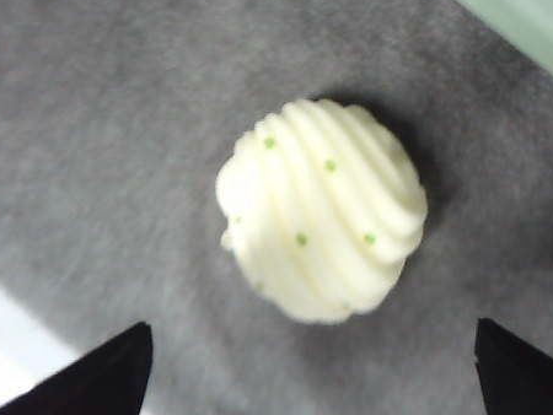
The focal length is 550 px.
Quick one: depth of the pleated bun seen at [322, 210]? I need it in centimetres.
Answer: approx. 13.2 cm
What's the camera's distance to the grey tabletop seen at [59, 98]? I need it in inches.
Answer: approx. 6.8 in
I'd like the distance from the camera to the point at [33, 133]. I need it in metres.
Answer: approx. 0.175 m
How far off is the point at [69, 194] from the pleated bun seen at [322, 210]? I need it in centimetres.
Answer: approx. 8.6 cm
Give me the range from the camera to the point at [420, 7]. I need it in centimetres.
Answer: approx. 15.0 cm
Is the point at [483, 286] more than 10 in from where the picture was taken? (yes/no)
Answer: no
